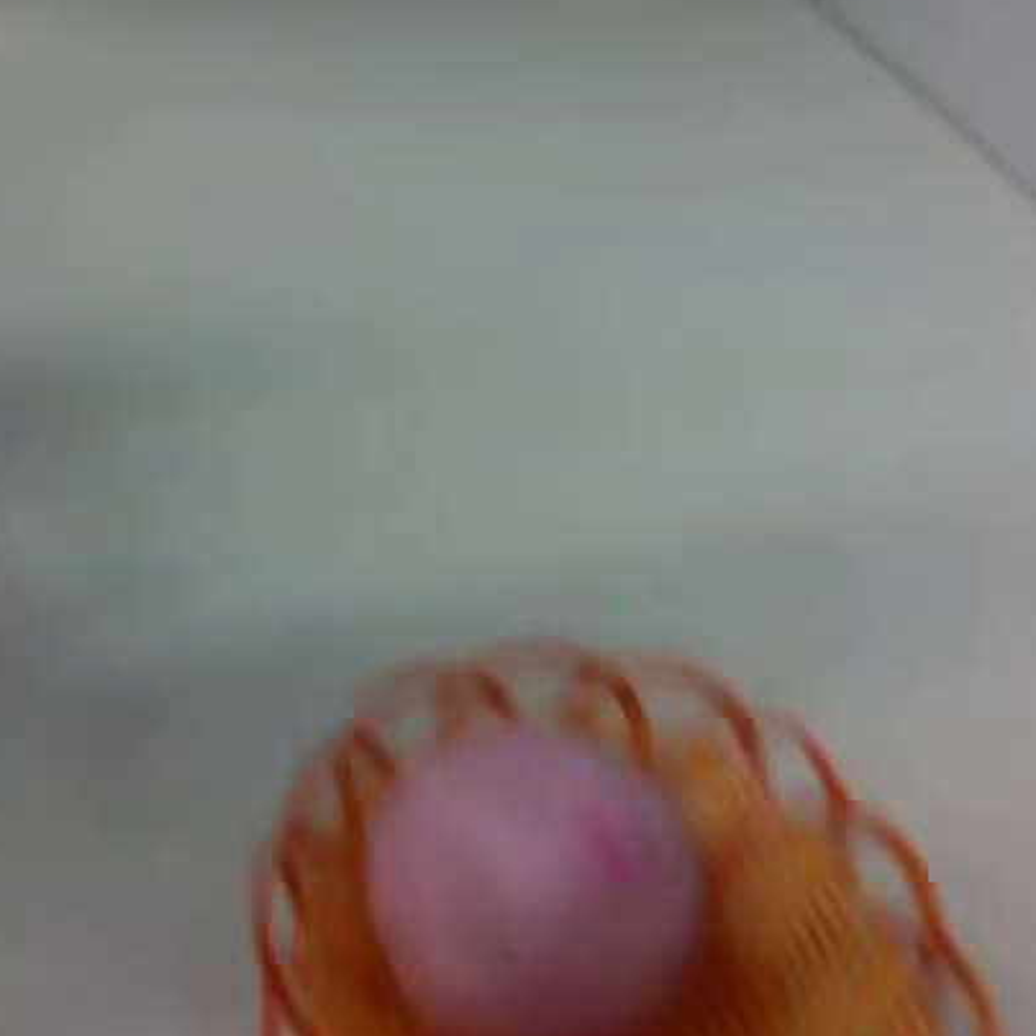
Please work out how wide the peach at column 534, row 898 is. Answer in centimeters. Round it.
Around 6 cm, I'd say.
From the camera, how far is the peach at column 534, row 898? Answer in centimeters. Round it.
Roughly 27 cm.
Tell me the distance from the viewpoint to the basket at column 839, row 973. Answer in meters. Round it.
The depth is 0.30 m.
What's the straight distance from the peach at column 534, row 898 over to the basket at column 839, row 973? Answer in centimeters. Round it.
Estimated: 7 cm.
